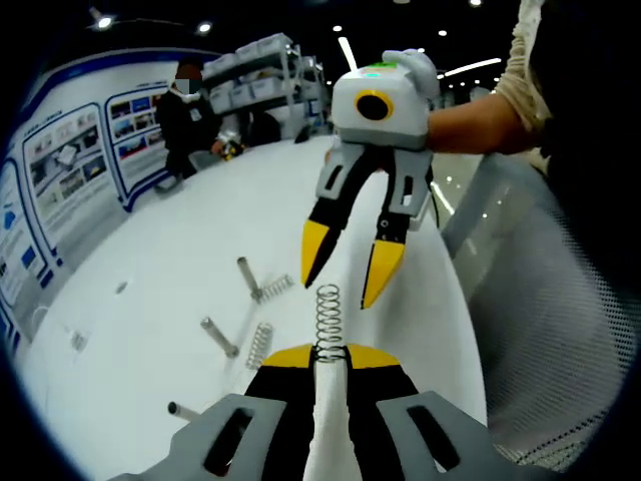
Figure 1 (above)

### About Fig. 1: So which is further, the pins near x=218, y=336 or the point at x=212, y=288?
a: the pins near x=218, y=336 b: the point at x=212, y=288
b

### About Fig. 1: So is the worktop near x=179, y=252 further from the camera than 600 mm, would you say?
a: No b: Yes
a

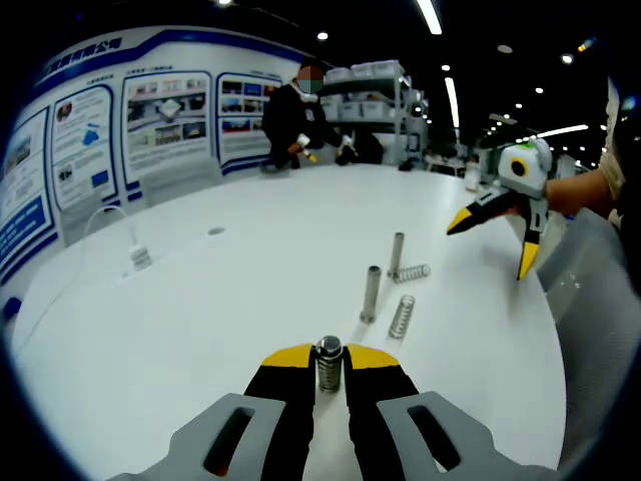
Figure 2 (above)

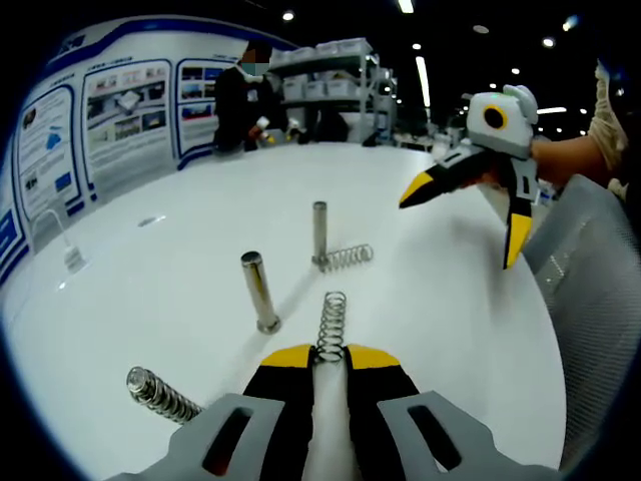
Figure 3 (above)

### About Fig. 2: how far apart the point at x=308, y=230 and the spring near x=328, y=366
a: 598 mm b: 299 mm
b

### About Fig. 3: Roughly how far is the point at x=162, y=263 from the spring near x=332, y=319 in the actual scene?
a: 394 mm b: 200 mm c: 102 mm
b

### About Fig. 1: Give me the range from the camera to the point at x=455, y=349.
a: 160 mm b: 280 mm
a

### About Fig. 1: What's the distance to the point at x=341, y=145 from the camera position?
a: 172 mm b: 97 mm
a

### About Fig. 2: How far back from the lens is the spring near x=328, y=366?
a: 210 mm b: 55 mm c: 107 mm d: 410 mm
c

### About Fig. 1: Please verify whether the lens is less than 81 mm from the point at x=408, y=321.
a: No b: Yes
a

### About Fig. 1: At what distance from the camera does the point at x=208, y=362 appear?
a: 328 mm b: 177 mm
b

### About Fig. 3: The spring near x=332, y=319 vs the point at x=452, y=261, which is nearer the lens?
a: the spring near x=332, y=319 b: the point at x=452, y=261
a

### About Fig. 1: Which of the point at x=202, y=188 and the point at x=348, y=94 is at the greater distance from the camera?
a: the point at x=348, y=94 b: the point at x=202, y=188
b

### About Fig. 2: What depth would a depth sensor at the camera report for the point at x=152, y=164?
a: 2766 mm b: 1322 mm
b

